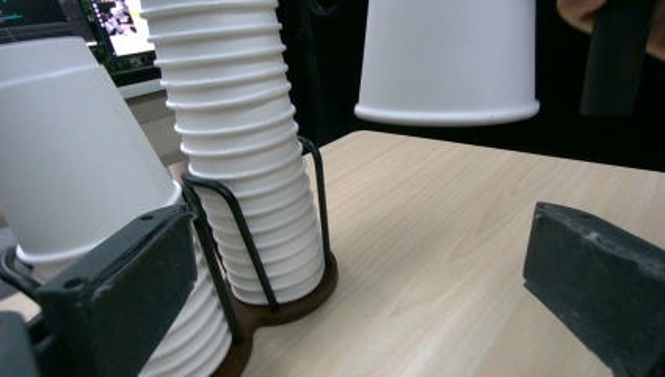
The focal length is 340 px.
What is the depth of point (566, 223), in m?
0.077
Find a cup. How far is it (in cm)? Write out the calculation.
Position in the image: (449, 58)
Edges: (363, 62), (534, 62)
Apparent span = 534 - 363 = 171 px
True span ≈ 7.4 cm
Distance from the camera = focal length × true span / apparent span = 340 × 7.4 / 171 = 14.7 cm
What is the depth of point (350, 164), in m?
0.544
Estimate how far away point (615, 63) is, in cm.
17.1
